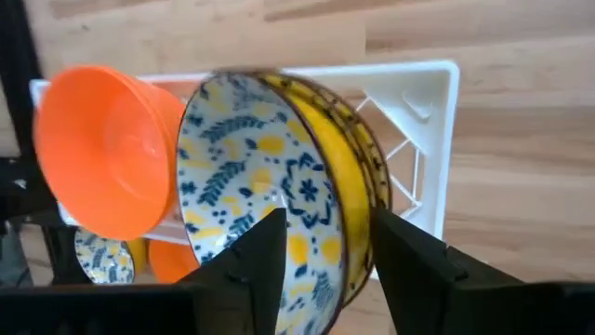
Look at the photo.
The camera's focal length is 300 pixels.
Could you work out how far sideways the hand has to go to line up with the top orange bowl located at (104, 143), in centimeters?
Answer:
Best guess: 17.1 centimeters left.
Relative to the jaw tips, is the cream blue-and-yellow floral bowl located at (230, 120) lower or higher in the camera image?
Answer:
The cream blue-and-yellow floral bowl located at (230, 120) is higher in the camera image.
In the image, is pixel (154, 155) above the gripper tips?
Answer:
Yes.
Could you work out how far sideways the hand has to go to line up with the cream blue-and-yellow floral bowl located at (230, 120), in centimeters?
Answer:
Best guess: 4.8 centimeters left.
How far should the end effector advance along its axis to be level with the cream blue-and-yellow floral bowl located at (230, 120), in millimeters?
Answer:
Still 53 millimeters.
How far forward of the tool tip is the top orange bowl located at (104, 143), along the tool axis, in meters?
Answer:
Approx. 0.133 meters.
